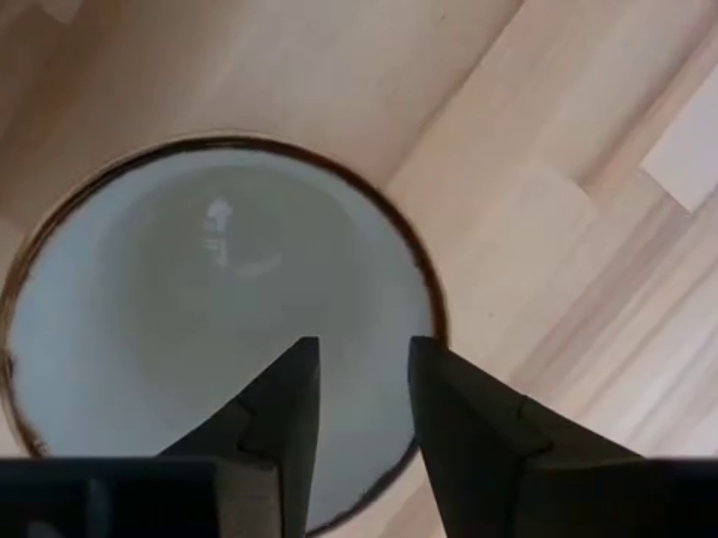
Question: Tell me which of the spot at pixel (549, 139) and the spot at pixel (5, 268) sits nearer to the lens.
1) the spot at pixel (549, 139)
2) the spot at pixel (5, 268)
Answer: 2) the spot at pixel (5, 268)

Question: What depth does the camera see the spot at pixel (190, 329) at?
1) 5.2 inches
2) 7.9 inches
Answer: 2) 7.9 inches

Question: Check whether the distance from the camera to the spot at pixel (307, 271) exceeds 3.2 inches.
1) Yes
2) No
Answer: 1) Yes

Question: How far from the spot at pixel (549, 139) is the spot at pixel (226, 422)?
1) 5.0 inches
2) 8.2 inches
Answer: 2) 8.2 inches

